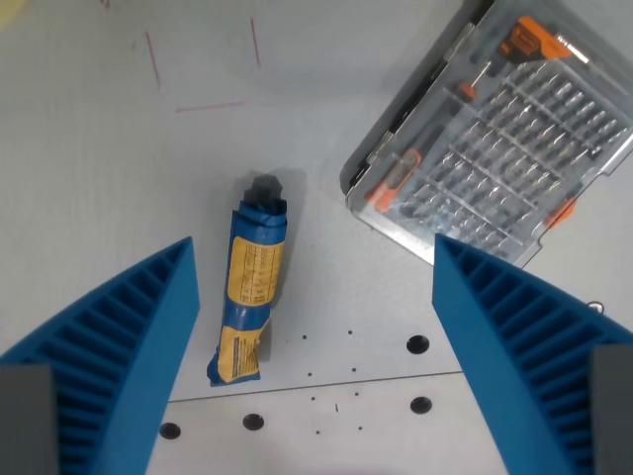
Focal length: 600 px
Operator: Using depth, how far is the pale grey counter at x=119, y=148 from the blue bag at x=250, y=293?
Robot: 13.0 cm
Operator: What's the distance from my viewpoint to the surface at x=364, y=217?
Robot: 40.6 cm
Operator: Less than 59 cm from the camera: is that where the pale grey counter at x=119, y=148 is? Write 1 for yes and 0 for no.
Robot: 1
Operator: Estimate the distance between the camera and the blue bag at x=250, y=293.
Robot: 41.2 cm
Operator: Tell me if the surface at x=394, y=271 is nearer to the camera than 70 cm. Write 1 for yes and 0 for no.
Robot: 1
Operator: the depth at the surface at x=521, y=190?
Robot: 40.3 cm
